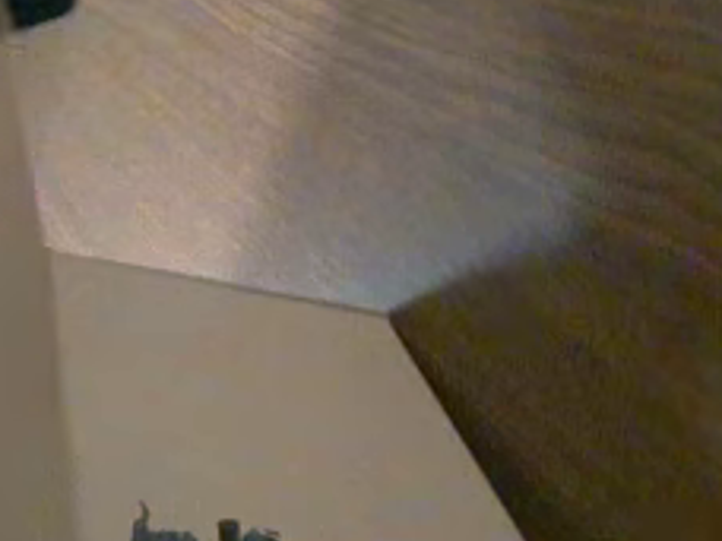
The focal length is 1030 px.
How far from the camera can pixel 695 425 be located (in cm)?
20.9

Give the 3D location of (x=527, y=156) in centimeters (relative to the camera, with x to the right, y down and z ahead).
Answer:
(3.9, -2.8, 25.5)

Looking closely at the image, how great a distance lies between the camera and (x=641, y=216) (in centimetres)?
22.5

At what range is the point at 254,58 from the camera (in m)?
0.386

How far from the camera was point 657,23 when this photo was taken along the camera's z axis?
0.227 metres

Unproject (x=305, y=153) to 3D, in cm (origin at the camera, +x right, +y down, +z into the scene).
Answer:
(-1.9, -4.0, 34.5)

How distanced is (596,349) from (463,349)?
4.4 cm

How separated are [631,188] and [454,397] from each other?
0.236 ft

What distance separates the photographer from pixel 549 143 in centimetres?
24.9

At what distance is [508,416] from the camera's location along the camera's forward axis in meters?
0.252

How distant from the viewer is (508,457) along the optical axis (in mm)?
250

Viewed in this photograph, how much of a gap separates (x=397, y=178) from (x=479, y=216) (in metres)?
0.040

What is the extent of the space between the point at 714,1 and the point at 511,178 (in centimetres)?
6.5

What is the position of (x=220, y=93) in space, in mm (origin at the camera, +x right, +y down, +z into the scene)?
(-57, -72, 408)

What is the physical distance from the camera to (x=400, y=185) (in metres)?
0.297

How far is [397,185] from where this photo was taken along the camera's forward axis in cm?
29.9
